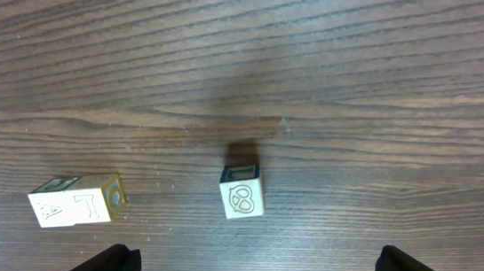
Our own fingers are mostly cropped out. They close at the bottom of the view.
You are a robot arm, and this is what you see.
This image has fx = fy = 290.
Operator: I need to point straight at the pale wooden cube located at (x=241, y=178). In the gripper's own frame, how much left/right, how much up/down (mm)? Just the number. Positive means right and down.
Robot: (-4, 32)
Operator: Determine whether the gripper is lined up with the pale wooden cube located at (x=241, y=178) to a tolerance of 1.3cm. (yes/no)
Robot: no
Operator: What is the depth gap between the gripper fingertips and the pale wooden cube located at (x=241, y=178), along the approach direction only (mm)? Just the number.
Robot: 111
